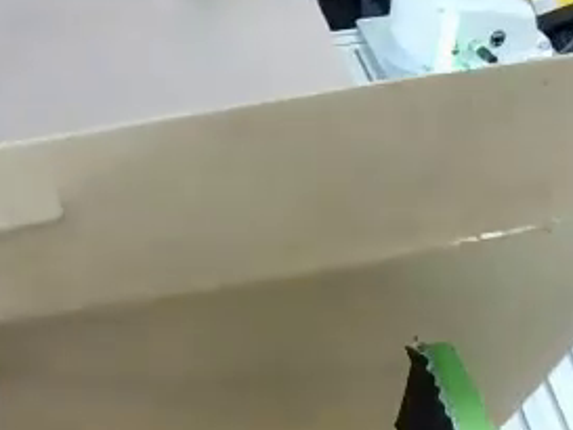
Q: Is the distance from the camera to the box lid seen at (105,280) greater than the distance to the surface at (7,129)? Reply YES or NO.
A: NO
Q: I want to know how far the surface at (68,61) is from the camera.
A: 71.5 centimetres
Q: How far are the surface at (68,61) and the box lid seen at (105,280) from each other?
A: 65.3 centimetres
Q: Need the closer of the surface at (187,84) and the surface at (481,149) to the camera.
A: the surface at (481,149)
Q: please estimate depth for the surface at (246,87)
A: 65.6 centimetres
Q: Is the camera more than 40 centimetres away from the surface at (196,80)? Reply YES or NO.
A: YES
